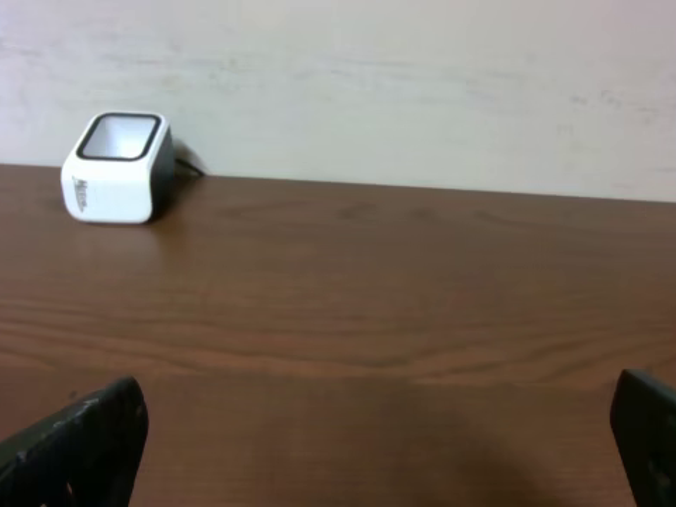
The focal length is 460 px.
Input: Measure how far point (x=195, y=49) and point (x=616, y=269) are from each other. Measure in metres.
Output: roughly 0.517 m
Input: Range to point (x=276, y=268), in metres?
Output: roughly 0.426 m
Input: How far into the scene is point (x=273, y=247), counting from the camera, in metres?
Output: roughly 0.458 m
Input: Now find how far point (x=276, y=268) is from point (x=338, y=268). Measure in metres.
Output: roughly 0.057 m
Input: Report the depth value at point (x=338, y=268). Measure in metres.
Output: roughly 0.428 m
Input: Please report the distance between the lens and point (x=195, y=49). Measure in metres.
Output: roughly 0.534 m
Input: Calculate the distance from point (x=152, y=141) to point (x=300, y=214). Measure in metres.
Output: roughly 0.171 m
Input: Guess how far point (x=300, y=214) is from the lens. Measure in metres.
Output: roughly 0.518 m
